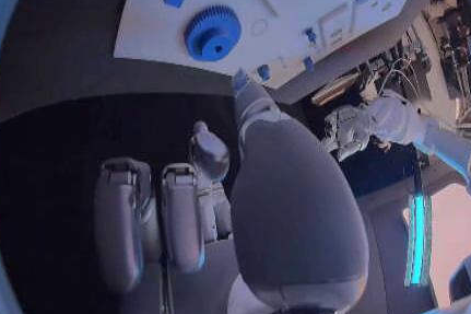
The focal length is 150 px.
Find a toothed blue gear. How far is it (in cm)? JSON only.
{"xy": [213, 32], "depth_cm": 12.1}
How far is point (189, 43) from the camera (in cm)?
12.4
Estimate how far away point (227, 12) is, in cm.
11.5
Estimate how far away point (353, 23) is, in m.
0.188
